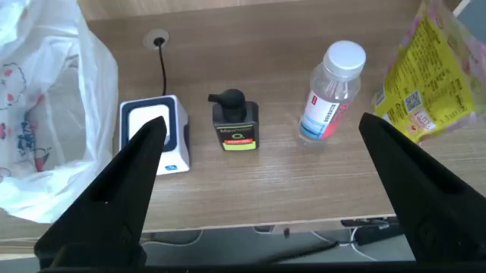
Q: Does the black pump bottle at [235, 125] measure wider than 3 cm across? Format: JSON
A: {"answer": true}
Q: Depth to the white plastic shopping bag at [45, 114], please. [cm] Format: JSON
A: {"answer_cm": 47.6}
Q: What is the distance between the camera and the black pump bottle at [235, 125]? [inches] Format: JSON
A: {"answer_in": 13.3}
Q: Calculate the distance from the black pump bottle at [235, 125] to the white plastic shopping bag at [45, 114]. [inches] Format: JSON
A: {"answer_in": 15.8}
